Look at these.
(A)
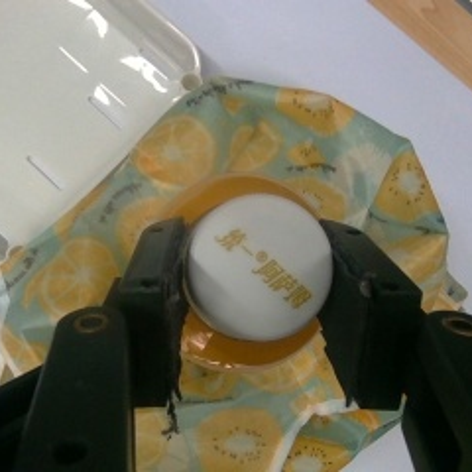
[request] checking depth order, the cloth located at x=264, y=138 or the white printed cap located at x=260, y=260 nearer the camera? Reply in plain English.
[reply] The nearer one is the white printed cap.
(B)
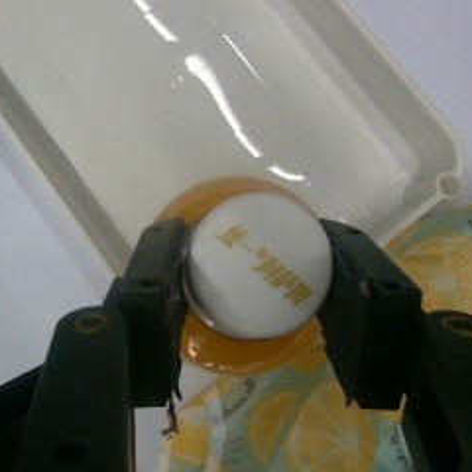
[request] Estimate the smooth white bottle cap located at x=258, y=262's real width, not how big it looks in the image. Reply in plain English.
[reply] 1.2 inches wide.
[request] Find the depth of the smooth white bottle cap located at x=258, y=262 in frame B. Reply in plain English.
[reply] The depth is 3.6 inches.
